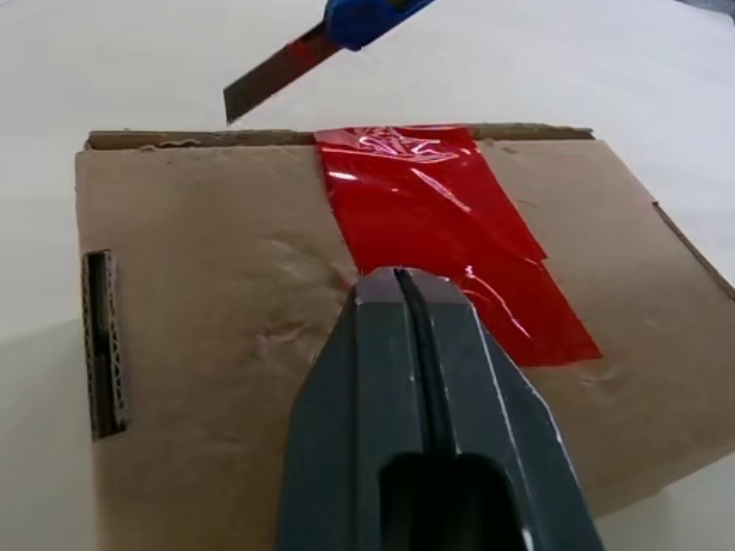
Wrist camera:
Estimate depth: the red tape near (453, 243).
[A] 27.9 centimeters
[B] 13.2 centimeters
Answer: B
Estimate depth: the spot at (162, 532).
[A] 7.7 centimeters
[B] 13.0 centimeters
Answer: A
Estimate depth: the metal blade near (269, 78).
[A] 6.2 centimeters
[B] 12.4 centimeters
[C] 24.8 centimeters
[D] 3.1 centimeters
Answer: B
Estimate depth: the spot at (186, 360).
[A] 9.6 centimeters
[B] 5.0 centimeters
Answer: A
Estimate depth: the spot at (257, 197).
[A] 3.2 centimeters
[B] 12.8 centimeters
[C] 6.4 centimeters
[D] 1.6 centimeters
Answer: B
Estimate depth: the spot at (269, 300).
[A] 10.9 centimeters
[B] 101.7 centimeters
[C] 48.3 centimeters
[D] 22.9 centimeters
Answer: A
